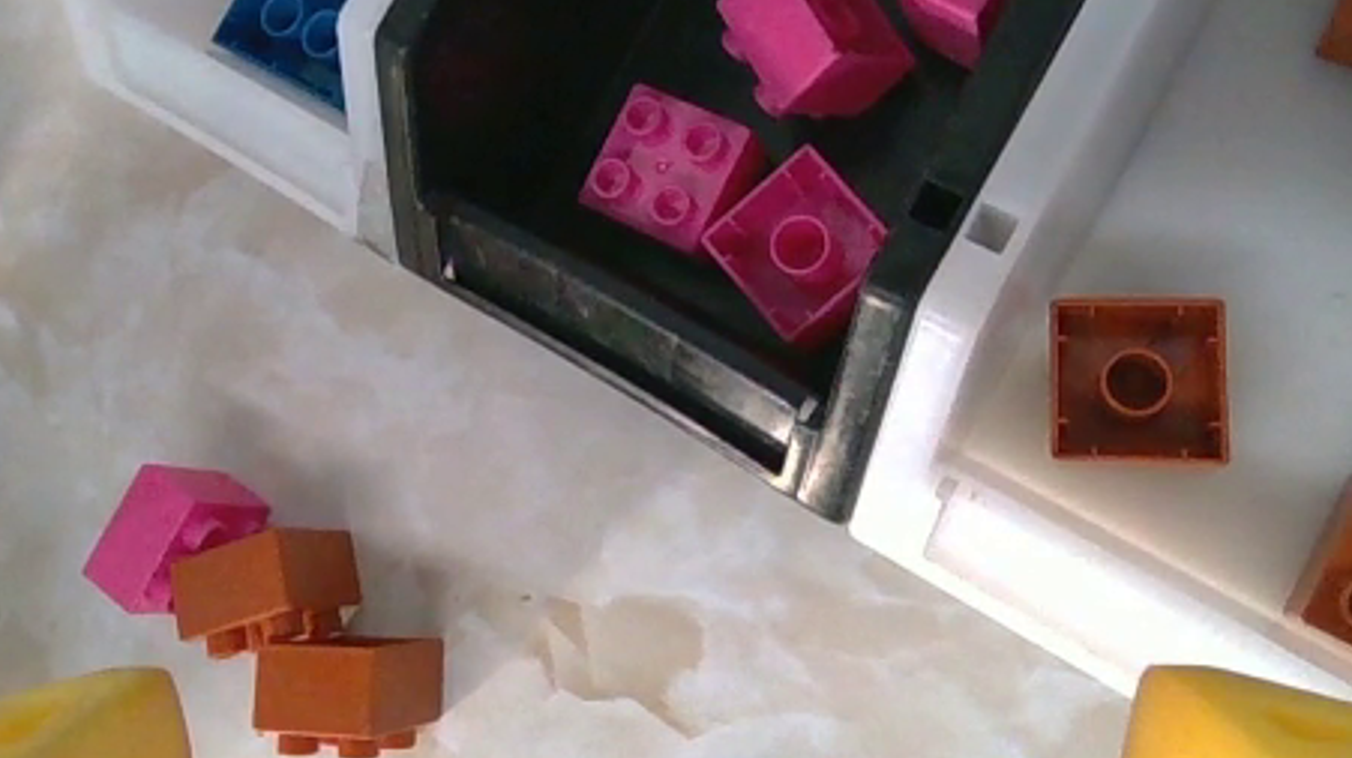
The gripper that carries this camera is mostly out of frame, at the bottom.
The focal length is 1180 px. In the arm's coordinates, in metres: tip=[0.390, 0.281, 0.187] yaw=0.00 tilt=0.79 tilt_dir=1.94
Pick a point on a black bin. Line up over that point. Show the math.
Black bin: pixel (625, 343)
Where the gripper would land: (933, 652)
Error right in the image ≈ -0.055 m
Error up in the image ≈ 0.064 m
Image right, in the arm's axes = (cos(yaw), sin(yaw)) = (cos(0.00), sin(0.00)) = (1.000, 0.000)
Image up, in the arm's axes = (-sin(yaw), cos(yaw)) = (0.000, 1.000)
Move = error right × image right + error up × image up = -0.055 × (1.000, 0.000) + 0.064 × (0.000, 1.000) = (-0.055, 0.064) m
Target = tip + move = (0.390, 0.281) + (-0.055, 0.064) = (0.335, 0.345) m
Length of the move = √((-0.055)² + 0.064²) = 0.084 m
Lined up before moving (within 0.02 m)? 0.084 ≥ 0.02, so no
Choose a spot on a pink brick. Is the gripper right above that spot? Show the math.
Pink brick: pixel (175, 534)
Where the gripper would land: (933, 652)
Error right in the image ≈ -0.173 m
Error up in the image ≈ 0.027 m
Image right, in the arm's axes = (cos(yaw), sin(yaw)) = (cos(0.00), sin(0.00)) = (1.000, 0.000)
Image up, in the arm's axes = (-sin(yaw), cos(yaw)) = (0.000, 1.000)
Move = error right × image right + error up × image up = -0.173 × (1.000, 0.000) + 0.027 × (0.000, 1.000) = (-0.173, 0.027) m
Target = tip + move = (0.390, 0.281) + (-0.173, 0.027) = (0.217, 0.308) m
Length of the move = √((-0.173)² + 0.027²) = 0.175 m
Lined up (within 0.02 m)? 0.175 ≥ 0.02, so no
